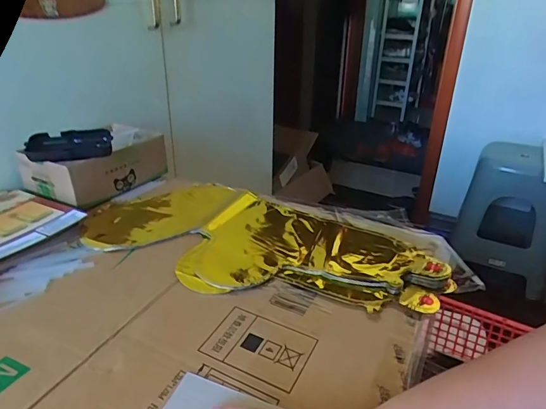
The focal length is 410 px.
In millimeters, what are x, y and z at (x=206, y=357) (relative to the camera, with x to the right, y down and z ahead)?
(-58, 134, 362)

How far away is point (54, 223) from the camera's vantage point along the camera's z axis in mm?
539

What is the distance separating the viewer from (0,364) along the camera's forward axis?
0.348m

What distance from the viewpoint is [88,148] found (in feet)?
1.995

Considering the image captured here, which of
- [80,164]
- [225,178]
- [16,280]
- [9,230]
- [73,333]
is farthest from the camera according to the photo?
[225,178]

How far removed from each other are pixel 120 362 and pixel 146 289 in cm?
9.9

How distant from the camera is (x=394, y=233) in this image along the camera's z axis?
0.559m

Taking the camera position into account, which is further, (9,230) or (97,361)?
(9,230)

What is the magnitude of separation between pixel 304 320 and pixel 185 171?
1.121 m

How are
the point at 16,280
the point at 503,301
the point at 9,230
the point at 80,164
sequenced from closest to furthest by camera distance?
the point at 16,280 < the point at 9,230 < the point at 80,164 < the point at 503,301

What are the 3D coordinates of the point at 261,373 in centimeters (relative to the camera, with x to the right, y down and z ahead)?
(-0.9, 14.3, 34.9)

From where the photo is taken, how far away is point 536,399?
25.1cm

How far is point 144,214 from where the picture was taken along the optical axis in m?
0.602

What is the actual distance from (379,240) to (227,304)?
21.5 cm

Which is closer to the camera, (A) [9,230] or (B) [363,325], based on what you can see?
(B) [363,325]

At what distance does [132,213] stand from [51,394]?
31.1 cm

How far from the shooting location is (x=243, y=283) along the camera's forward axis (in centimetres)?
44.7

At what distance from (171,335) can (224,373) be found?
0.067m

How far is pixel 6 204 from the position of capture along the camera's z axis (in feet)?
1.920

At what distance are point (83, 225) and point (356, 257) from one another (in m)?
0.363

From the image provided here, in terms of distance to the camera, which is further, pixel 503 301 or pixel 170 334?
pixel 503 301

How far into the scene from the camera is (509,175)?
1855 mm

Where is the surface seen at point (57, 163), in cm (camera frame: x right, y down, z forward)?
(-30.5, -5.8, 58.6)
